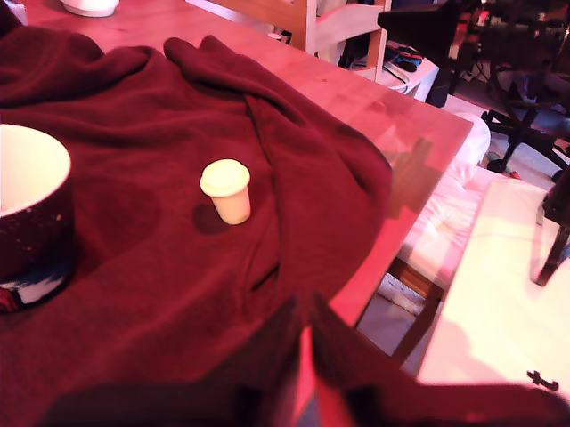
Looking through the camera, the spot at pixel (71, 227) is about 23.9cm away.
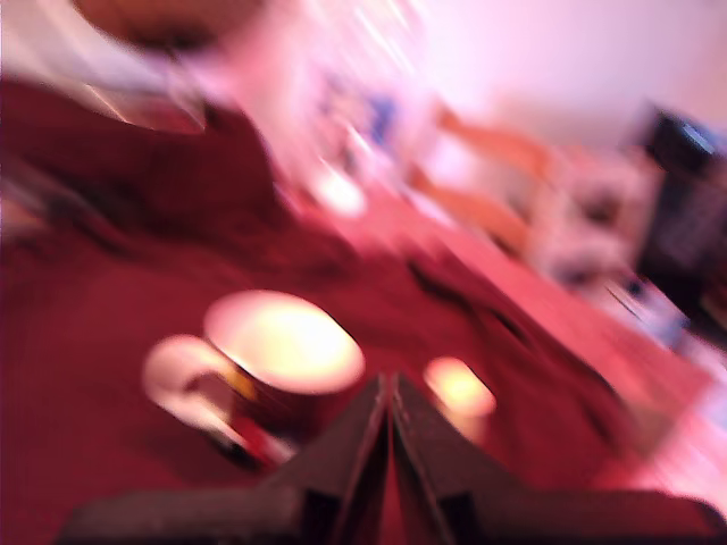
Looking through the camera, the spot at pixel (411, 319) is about 50.3cm away.
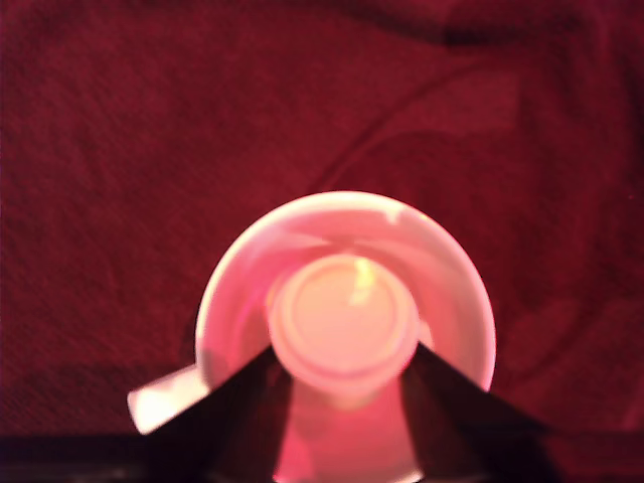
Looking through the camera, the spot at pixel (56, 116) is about 20.2cm away.
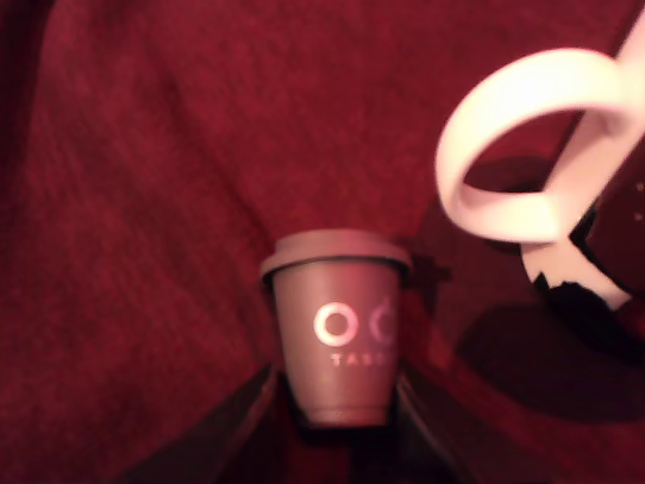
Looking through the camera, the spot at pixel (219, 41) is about 19.2cm away.
